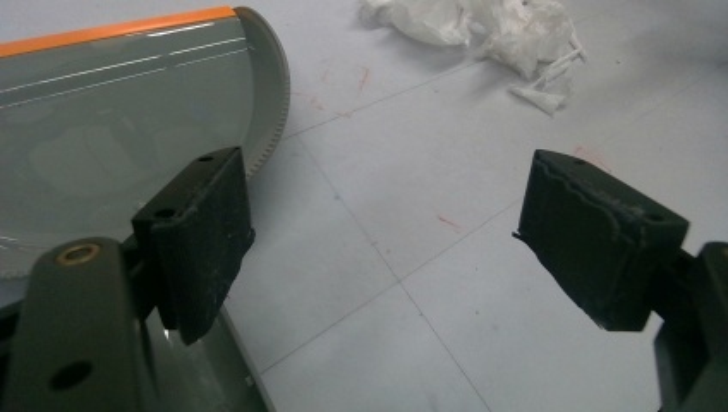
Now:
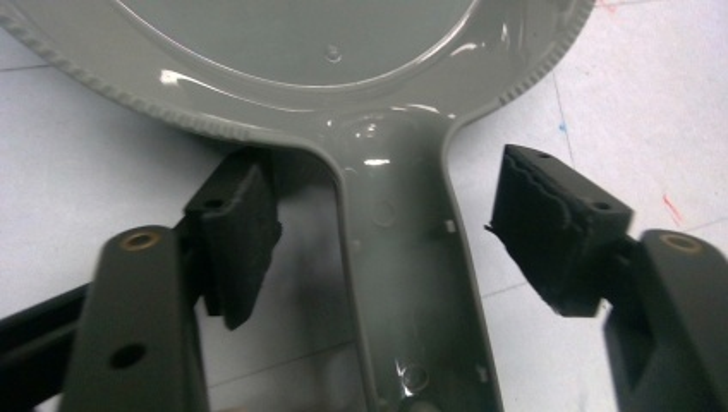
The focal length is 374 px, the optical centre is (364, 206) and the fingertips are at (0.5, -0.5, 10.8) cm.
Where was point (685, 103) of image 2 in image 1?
[428, 152]
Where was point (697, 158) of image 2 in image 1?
[453, 183]
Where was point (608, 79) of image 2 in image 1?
[362, 156]
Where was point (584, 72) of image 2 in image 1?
[342, 157]
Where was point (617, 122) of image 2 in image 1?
[379, 180]
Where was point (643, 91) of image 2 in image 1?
[392, 155]
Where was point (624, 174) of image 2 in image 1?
[399, 212]
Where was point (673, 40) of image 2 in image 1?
[401, 119]
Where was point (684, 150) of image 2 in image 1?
[440, 181]
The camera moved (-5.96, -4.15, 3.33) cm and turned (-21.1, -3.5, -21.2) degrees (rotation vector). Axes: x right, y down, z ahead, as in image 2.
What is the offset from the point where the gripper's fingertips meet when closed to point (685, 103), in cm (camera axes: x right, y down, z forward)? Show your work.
Match in image 1: (428, 152)
Lens distortion: small
With the camera's turn undone = (428, 152) rotated by (21.1, 3.5, 21.2) degrees = (506, 35)
Disparity in x = 506 - 685 = -179 px
Pixels from centre = 506 - 364 = 142 px
Depth = (focal length × move right - pixels from centre × move ahead) / disparity = (374 × (-5.96) - 142 × 3.33) / (-179) = (-2229.04 - 472.86) / (-179) = -2701.9 / (-179) = 15.1 cm
Right of the camera = (x - centre x) × depth / focal length = (685 - 364) × 15.1 / 374 = 13.0 cm
Down from the camera = (y - centre y) × depth / focal length = (103 - 206) × 15.1 / 374 = -4.2 cm
Offset = (right, down, depth) - fingertips = (13.0, -4.2, 15.1) - (0.5, -0.5, 10.8) = (12.5, -3.7, 4.3) cm
Between the fingers? no
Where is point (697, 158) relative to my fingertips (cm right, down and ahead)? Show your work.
Match in image 1: (453, 183)
Lens distortion: small
With the camera's turn undone = (453, 183) rotated by (21.1, 3.5, 21.2) degrees = (515, 80)
Disparity in x = 515 - 697 = -182 px
Pixels from centre = 515 - 364 = 151 px
Depth = (focal length × move right - pixels from centre × move ahead) / disparity = (374 × (-5.96) - 151 × 3.33) / (-182) = (-2229.04 - 502.83) / (-182) = -2731.87 / (-182) = 15.0 cm
Right of the camera = (x - centre x) × depth / focal length = (697 - 364) × 15.0 / 374 = 13.4 cm
Down from the camera = (y - centre y) × depth / focal length = (158 - 206) × 15.0 / 374 = -1.9 cm
Offset = (right, down, depth) - fingertips = (13.4, -1.9, 15.0) - (0.5, -0.5, 10.8) = (12.9, -1.4, 4.2) cm
Between the fingers? no
